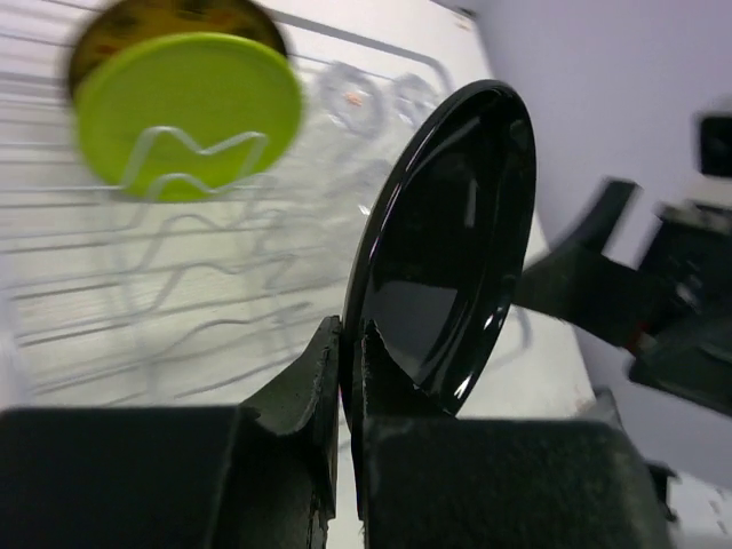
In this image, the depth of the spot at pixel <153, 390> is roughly 31 centimetres.
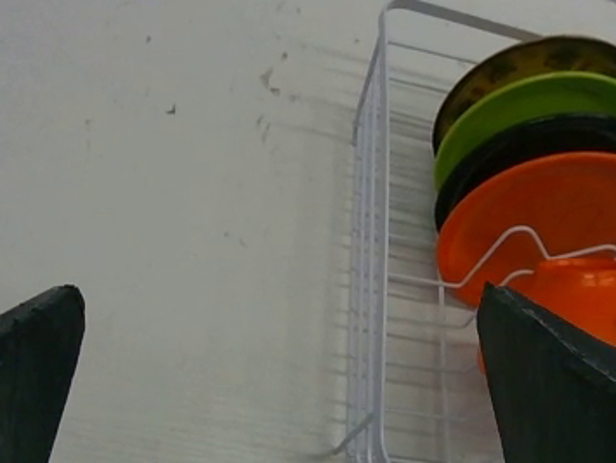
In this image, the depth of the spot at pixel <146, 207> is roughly 45 centimetres.
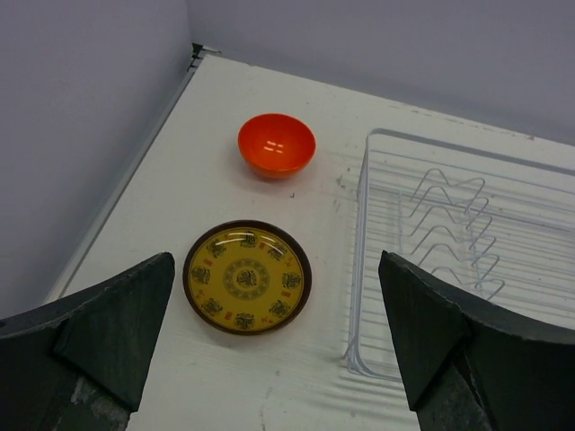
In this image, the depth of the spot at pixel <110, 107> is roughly 49 centimetres.
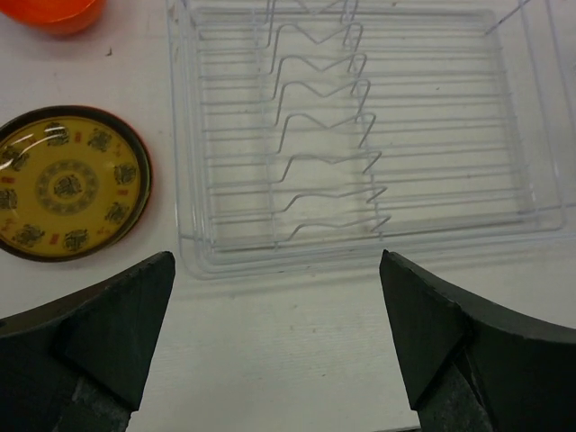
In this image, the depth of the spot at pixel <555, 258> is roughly 42 centimetres.
